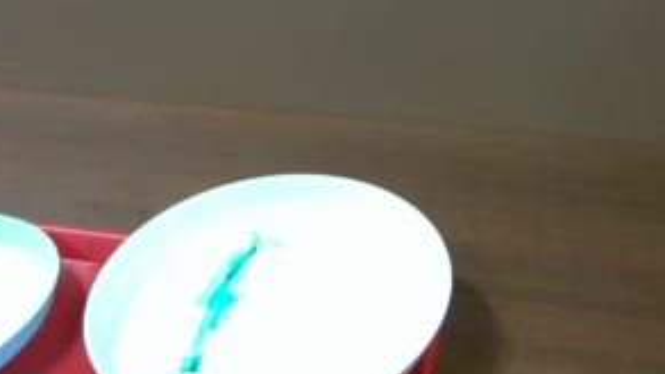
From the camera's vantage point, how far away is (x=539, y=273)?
43.7cm

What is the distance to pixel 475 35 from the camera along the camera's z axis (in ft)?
1.93

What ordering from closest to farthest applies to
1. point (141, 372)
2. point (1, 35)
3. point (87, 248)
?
point (141, 372) → point (87, 248) → point (1, 35)

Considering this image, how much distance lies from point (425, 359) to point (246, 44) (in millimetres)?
384

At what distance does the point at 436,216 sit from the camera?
499 millimetres

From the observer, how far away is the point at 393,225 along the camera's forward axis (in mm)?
417

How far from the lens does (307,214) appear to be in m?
0.45

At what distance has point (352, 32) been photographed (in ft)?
2.02

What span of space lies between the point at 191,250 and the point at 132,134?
23.8 cm

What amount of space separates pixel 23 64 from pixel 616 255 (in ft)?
1.86

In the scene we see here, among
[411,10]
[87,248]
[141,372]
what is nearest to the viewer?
[141,372]

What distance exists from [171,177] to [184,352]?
21.8 cm

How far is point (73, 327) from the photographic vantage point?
0.41m

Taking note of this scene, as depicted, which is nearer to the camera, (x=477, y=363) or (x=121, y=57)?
(x=477, y=363)

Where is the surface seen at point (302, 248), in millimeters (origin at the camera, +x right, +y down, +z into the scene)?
(-16, 35, 432)

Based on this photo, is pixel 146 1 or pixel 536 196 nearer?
pixel 536 196

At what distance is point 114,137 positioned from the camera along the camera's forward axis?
635 mm

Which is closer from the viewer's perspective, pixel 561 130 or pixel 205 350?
pixel 205 350

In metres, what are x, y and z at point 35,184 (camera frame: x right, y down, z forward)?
(-0.216, -0.003, 0.566)

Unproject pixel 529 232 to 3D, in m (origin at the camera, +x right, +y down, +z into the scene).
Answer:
(0.130, 0.030, 0.476)

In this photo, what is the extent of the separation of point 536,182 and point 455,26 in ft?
0.49

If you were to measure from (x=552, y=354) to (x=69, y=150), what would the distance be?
42.0cm

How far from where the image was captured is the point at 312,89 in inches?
25.69
